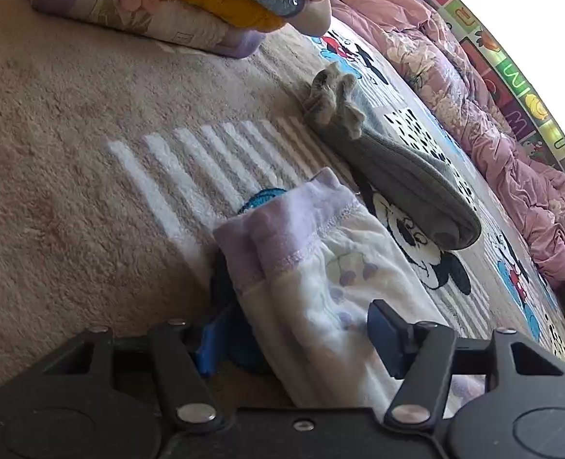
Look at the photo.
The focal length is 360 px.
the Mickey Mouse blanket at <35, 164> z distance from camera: 0.118 metres.
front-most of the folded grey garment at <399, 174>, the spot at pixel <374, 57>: The folded grey garment at <399, 174>.
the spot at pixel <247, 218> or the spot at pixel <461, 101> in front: The spot at pixel <247, 218>.
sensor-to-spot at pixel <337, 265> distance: 0.153 metres.
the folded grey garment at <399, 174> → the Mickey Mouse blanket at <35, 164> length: 0.288 metres.
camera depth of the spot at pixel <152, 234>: 0.142 metres.
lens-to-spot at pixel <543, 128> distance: 1.229 metres.
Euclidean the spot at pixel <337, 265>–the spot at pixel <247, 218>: 0.044 metres.
